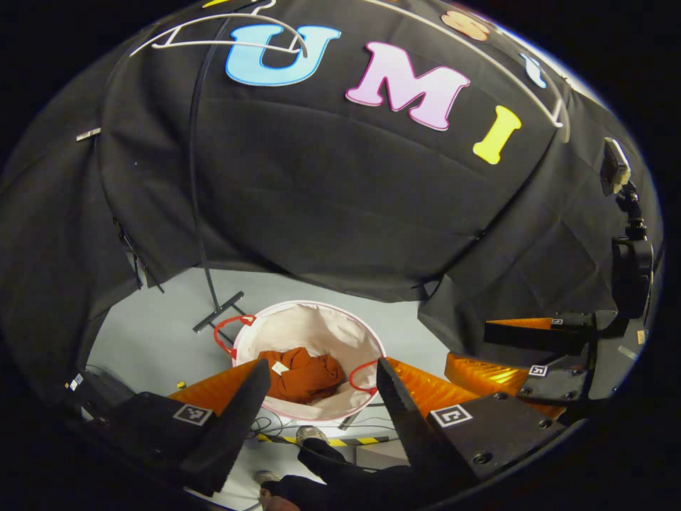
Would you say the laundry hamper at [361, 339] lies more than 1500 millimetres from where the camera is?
no
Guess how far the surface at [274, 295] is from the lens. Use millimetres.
Roughly 1096 millimetres from the viewpoint.
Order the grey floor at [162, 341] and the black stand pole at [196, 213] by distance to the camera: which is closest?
The black stand pole sits closer.
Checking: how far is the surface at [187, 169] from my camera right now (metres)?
0.640 metres from the camera.
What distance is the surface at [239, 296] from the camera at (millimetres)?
Around 1027 millimetres.
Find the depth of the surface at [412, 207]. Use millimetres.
Roughly 836 millimetres.
